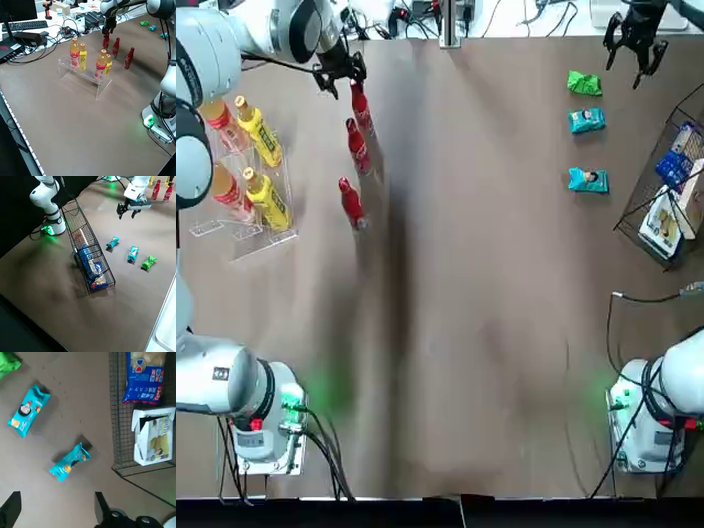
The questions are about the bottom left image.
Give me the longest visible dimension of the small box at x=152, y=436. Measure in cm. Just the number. 15.6
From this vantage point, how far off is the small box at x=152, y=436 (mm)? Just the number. 391
